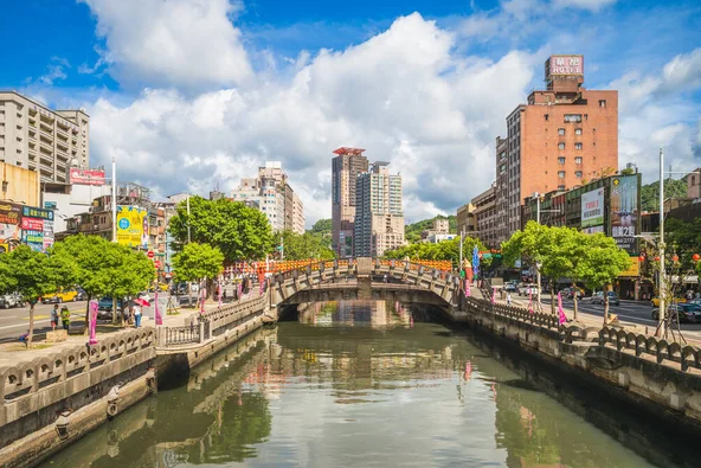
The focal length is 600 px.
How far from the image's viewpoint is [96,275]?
3922 centimetres

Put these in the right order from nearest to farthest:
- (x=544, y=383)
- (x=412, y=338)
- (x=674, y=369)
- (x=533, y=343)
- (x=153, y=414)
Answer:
(x=674, y=369) → (x=153, y=414) → (x=544, y=383) → (x=533, y=343) → (x=412, y=338)

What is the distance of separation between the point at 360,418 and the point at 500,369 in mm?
18639

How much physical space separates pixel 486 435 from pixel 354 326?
1986 inches

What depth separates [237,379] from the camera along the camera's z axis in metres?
41.0

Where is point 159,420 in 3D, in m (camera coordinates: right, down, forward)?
(-9.48, 9.22, 29.54)

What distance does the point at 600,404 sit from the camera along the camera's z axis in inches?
1267

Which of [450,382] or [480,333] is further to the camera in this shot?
[480,333]

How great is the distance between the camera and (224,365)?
4604 centimetres

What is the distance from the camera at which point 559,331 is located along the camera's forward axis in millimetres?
40839

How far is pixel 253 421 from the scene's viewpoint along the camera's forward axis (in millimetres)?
29968

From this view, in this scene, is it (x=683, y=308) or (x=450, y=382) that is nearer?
(x=450, y=382)

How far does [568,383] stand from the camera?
38.1 meters

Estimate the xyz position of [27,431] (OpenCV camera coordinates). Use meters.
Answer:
(-11.38, 6.98, 21.03)

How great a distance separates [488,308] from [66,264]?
1686 inches

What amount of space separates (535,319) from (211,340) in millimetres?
25757

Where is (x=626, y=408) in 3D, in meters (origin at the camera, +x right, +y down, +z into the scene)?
(14.09, 8.87, 30.32)

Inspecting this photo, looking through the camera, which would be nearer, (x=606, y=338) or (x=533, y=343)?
(x=606, y=338)

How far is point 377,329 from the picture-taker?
73.4 metres

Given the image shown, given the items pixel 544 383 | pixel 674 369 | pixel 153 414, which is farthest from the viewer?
pixel 544 383

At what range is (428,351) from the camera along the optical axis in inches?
2157

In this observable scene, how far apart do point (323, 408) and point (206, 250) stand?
3834cm

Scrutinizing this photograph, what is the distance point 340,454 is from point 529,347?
28.4 m
